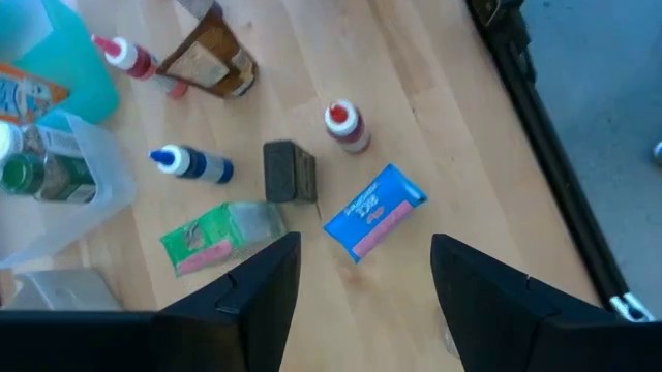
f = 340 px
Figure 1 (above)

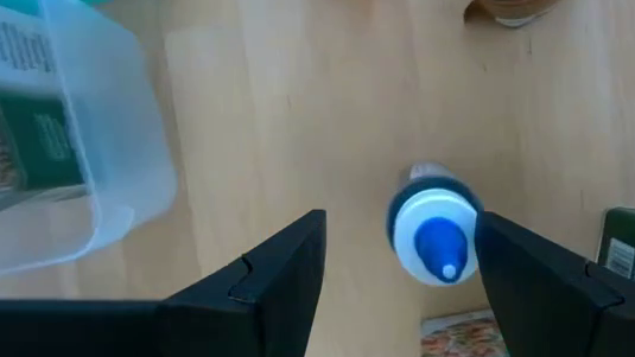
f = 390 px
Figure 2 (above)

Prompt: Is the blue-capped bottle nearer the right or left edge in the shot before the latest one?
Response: Left.

